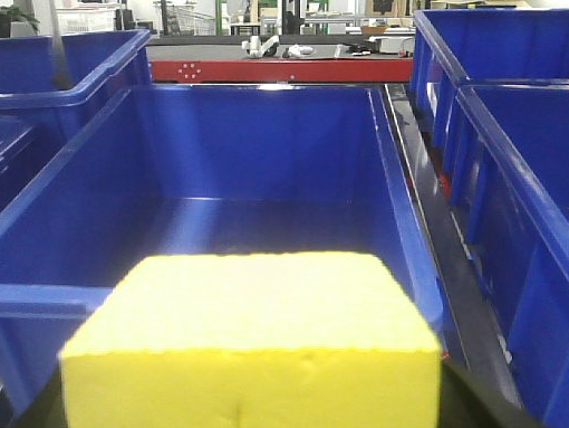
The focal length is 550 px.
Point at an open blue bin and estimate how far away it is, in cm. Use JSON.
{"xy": [22, 293], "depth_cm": 39.8}
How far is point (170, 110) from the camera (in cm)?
77.4
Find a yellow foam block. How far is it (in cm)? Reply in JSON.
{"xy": [256, 391], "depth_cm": 7.5}
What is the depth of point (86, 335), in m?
0.079
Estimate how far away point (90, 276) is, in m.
0.617
